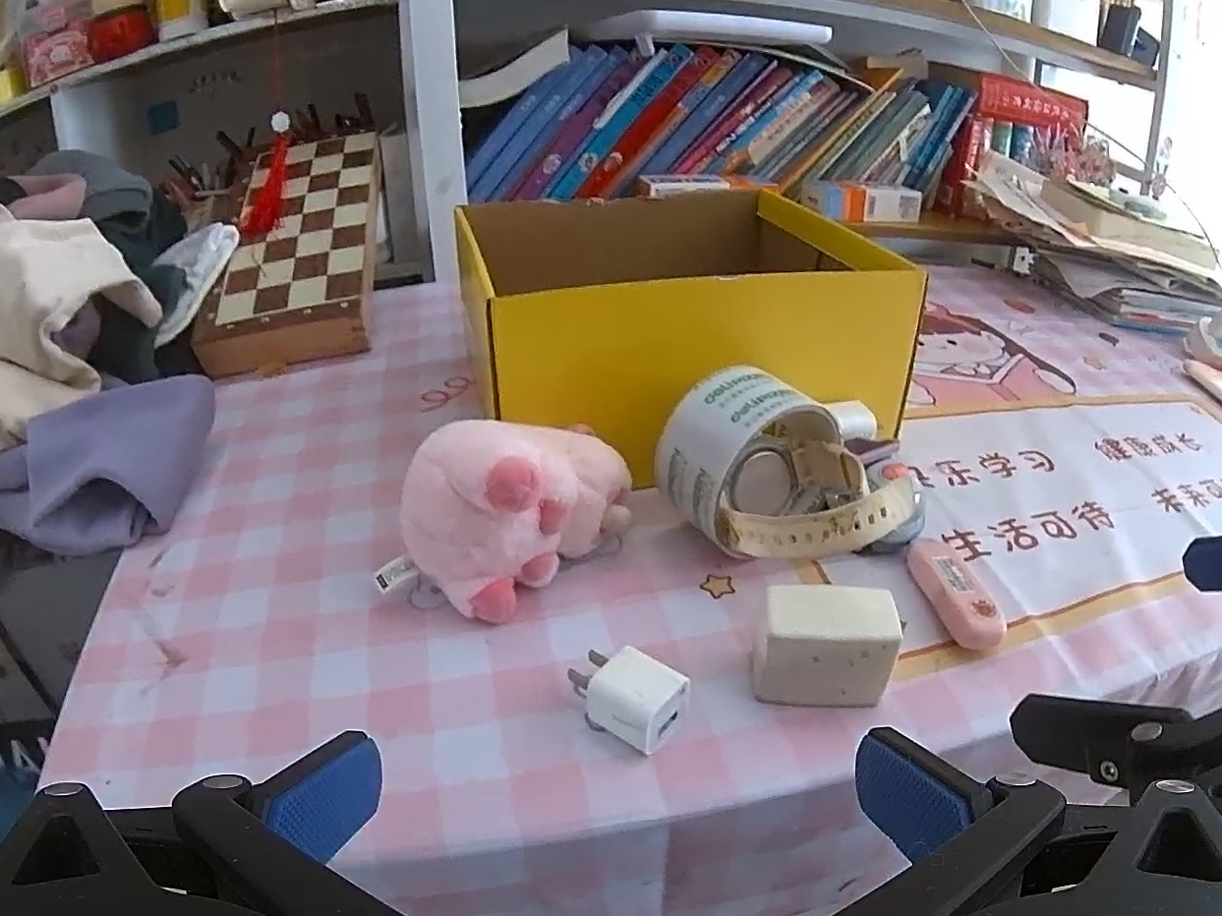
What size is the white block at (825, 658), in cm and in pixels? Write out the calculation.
Physical size ≈ 4.9 cm
Opposite edges: (823, 707), (830, 585)
Size in pixels = √((830 - 823)² + (707 - 585)²) = 122 px
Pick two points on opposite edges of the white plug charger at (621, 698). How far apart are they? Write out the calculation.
Physical size ≈ 3.3 cm
Opposite edges: (603, 731), (647, 654)
Size in pixels = √((647 - 603)² + (731 - 654)²) = 89 px
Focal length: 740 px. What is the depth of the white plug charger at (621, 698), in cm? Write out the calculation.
Depth = focal length · physical size / size in pixels = 740 · 3.3 / 89 = 27.4 cm
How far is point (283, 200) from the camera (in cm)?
57.1
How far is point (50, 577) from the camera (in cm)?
82.3
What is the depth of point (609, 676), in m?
0.268
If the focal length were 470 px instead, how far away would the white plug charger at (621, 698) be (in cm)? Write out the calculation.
Depth = focal length · physical size / size in pixels = 470 · 3.3 / 89 = 17.4 cm
